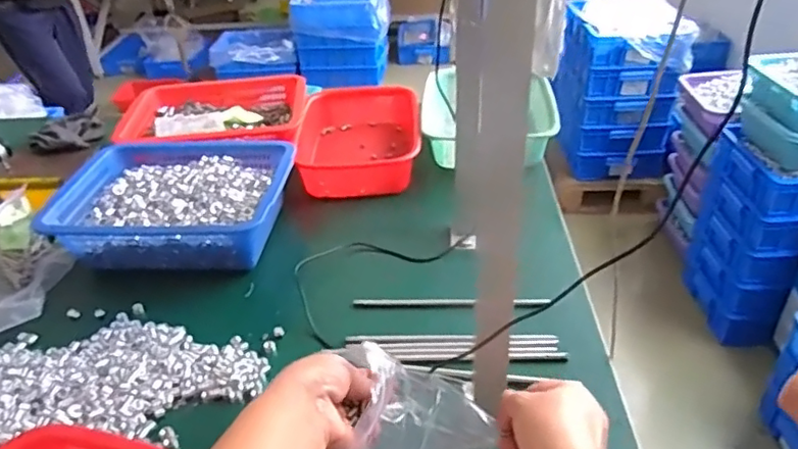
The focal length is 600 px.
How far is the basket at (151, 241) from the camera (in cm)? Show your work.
Endpoints: (42, 208), (281, 208)
True size ≈ 35.3 cm
Size in pixels = 281 - 42 = 239 px
Depth = focal length * true size / size in pixels = 600 * 35.3 / 239 = 88.6 cm
